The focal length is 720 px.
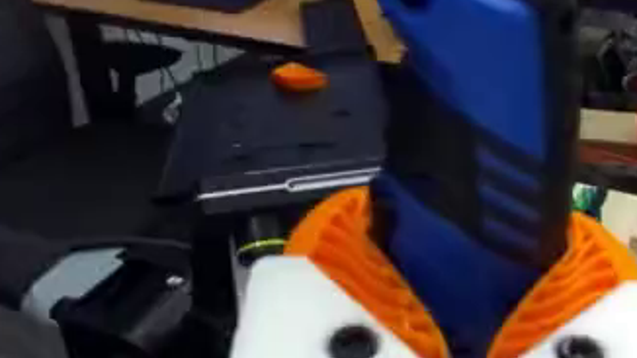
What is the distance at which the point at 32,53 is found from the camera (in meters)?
1.97

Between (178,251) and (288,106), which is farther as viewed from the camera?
(288,106)

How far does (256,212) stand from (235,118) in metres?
0.77

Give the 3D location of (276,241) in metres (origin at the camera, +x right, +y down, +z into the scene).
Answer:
(-0.014, 0.022, 0.262)

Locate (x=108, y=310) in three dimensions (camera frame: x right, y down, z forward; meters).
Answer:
(-0.102, 0.065, 0.383)

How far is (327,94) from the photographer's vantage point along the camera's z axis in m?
1.07

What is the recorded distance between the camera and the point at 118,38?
2.65 metres

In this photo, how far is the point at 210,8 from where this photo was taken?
73.57 inches

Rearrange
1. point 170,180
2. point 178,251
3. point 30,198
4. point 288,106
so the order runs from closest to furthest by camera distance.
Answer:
point 178,251 < point 170,180 < point 288,106 < point 30,198

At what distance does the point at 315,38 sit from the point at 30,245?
1.23 meters

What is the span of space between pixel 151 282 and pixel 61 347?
0.05 m

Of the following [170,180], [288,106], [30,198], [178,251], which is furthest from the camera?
[30,198]

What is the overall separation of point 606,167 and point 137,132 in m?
1.39

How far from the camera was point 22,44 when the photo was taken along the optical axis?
194.4 cm

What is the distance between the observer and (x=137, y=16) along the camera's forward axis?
6.065 ft

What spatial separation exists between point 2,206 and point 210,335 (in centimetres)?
151.0

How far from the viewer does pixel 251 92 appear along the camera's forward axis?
3.595 ft

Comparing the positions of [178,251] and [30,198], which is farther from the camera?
[30,198]

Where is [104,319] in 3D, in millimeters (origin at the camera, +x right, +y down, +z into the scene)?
(-102, 68, 376)

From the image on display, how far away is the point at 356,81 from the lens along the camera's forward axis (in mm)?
1100

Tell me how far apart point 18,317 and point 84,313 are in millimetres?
51

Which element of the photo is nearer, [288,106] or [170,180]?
[170,180]

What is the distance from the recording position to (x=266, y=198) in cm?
26.3
